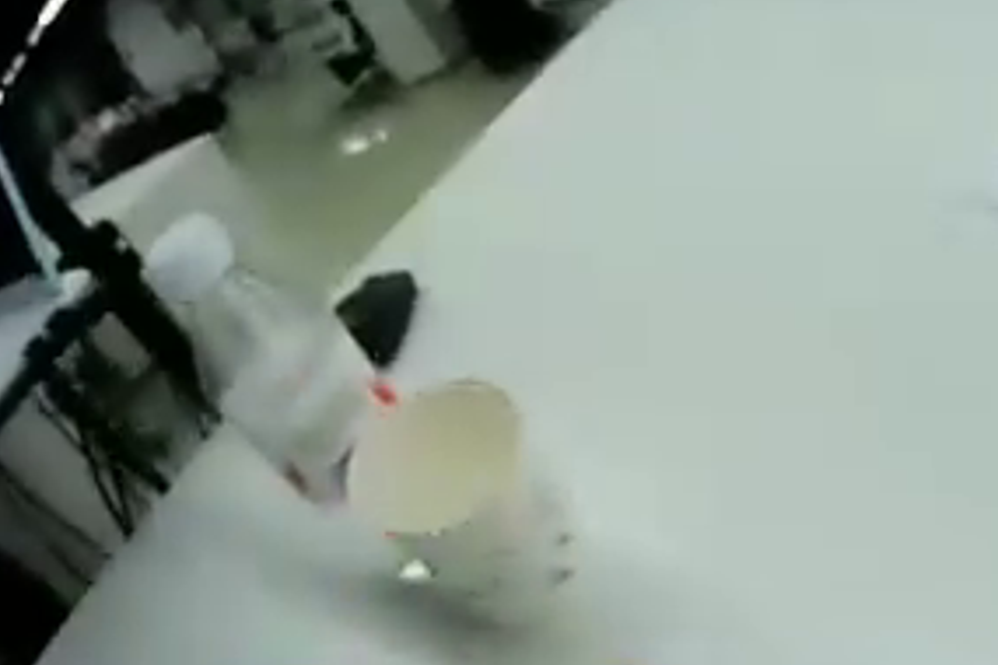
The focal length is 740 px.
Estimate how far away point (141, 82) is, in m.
4.60
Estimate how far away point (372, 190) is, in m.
2.94
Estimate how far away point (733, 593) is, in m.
0.23
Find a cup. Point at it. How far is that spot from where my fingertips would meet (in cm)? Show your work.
Where the fingertips would meet: pixel (524, 636), depth ≈ 12.8 cm
Cup: pixel (442, 474), depth ≈ 23.9 cm
Ahead = object depth - fingertip depth = 23.9 - 12.8 = 11.1 cm
Right of the fingertips ≈ -1.8 cm
Down from the fingertips ≈ -1.0 cm
Straight-line distance = sqrt(ahead^2 + right^2 + down^2) = sqrt(11.1^2 + (-1.8)^2 + (-1.0)^2) = 11.3 cm
